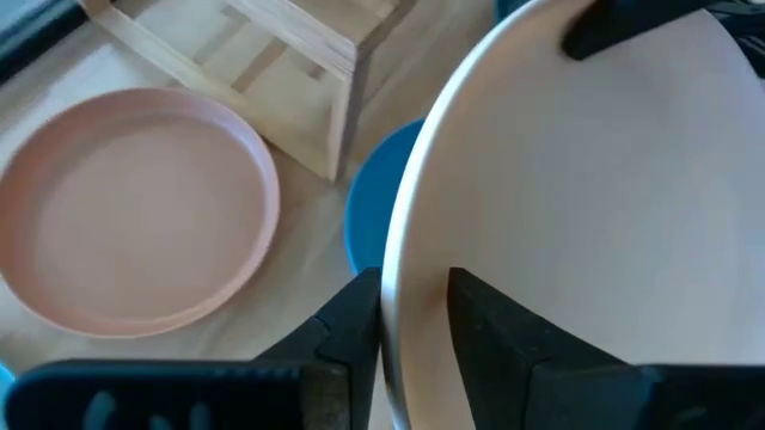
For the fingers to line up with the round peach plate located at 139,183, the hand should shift 199 millimetres left.
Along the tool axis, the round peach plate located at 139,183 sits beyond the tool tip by 188 millimetres.
